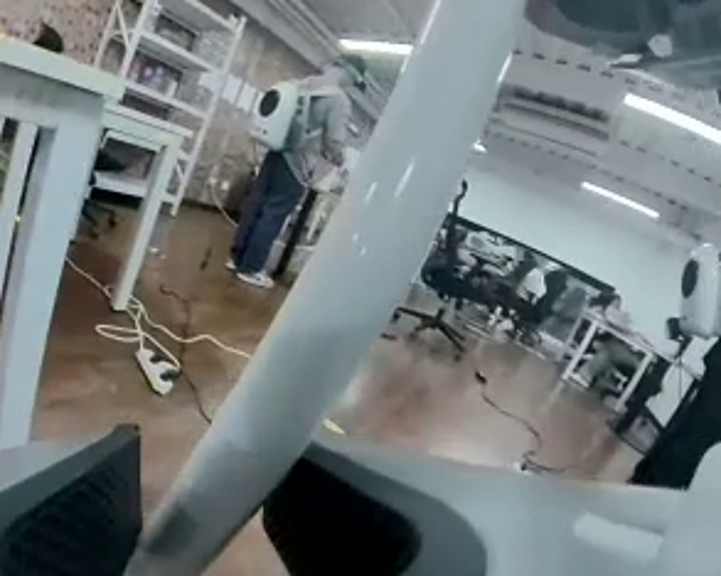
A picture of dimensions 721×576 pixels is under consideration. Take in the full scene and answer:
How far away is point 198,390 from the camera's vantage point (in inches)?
44.01

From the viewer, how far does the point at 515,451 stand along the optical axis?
2.096 m

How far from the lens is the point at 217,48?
3.286 metres

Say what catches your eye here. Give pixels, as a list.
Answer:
- white handle [365, 173]

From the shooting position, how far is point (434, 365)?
2.755 meters

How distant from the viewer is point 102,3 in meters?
2.061

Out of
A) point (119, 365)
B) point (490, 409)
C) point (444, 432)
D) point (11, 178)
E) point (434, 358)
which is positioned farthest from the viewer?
point (434, 358)

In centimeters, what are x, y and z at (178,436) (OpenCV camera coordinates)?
(-45.3, 41.8, 88.8)

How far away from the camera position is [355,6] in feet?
12.498

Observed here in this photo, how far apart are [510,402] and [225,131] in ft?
12.789

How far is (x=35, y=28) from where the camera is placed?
5.501 feet

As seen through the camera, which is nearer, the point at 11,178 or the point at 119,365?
the point at 11,178

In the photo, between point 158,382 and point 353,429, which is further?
point 353,429

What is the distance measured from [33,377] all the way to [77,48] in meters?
3.261

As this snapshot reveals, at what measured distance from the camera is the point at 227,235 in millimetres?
3462

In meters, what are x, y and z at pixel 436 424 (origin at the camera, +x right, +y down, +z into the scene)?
(0.391, 0.652, 1.894)

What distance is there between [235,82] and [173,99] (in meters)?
1.331

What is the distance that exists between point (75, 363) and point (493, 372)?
3.199 m
